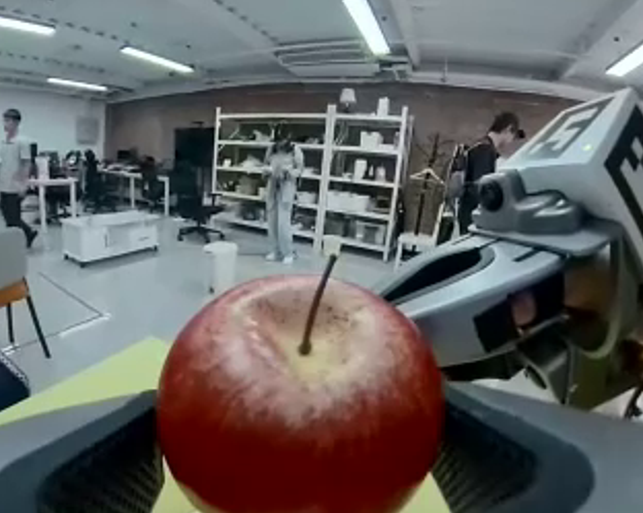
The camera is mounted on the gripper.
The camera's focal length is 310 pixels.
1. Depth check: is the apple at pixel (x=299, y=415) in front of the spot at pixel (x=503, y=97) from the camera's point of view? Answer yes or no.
yes
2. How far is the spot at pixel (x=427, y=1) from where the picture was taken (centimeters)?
Roughly 243.6 centimeters from the viewpoint.
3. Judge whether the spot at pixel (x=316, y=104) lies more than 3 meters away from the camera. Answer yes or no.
yes
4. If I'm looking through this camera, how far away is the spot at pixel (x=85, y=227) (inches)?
98.8 inches.
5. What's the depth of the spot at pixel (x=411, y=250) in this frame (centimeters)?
Approximately 417.1 centimeters.
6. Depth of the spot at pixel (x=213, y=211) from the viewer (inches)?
165.6 inches, roughly.
